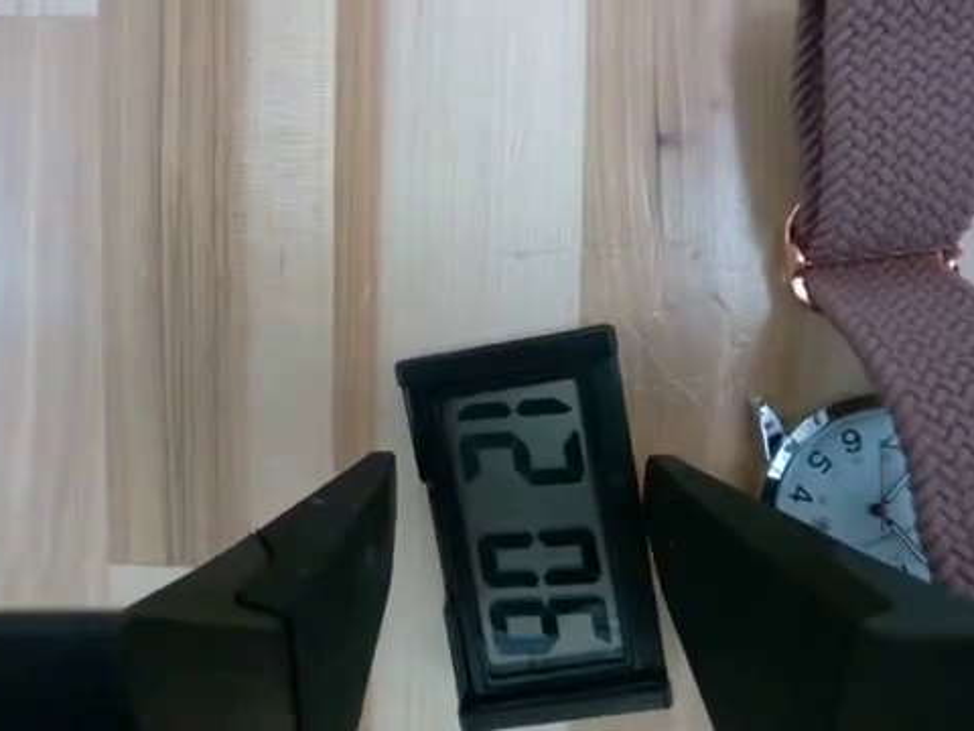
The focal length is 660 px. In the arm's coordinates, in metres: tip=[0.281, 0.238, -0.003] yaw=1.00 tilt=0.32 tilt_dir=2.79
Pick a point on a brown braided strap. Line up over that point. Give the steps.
Brown braided strap: at (897, 264)
Going straight down, the gripper lands at: (524, 482)
Gap right in the image ≈ 0.055 m
Gap up in the image ≈ 0.034 m
Image right, in the arm's axes = (cos(yaw), sin(yaw)) = (cos(1.00), sin(1.00)) = (0.540, 0.841)
Image up, in the arm's axes = (-sin(yaw), cos(yaw)) = (-0.841, 0.540)
Move = gap right × image right + gap up × image up = 0.055 × (0.540, 0.841) + 0.034 × (-0.841, 0.540) = (0.001, 0.065) m
New position = tip + move = (0.281, 0.238) + (0.001, 0.065) = (0.282, 0.303) m
Length of the move = √(0.001² + 0.065²) = 0.065 m
Lined up to begin with (within 0.02 m)? 0.065 ≥ 0.02, so no
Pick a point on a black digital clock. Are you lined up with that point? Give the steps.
Black digital clock: at (532, 533)
Going straight down, the gripper lands at: (524, 482)
Gap right in the image ≈ 0.001 m
Gap up in the image ≈ -0.008 m
Image right, in the arm's axes = (cos(yaw), sin(yaw)) = (cos(1.00), sin(1.00)) = (0.540, 0.841)
Image up, in the arm's axes = (-sin(yaw), cos(yaw)) = (-0.841, 0.540)
Move = gap right × image right + gap up × image up = 0.001 × (0.540, 0.841) + (-0.008) × (-0.841, 0.540) = (0.007, -0.003) m
New position = tip + move = (0.281, 0.238) + (0.007, -0.003) = (0.288, 0.235) m
Length of the move = √(0.007² + (-0.003)²) = 0.008 m
Lined up (within 0.02 m)? 0.008 < 0.02, so yes
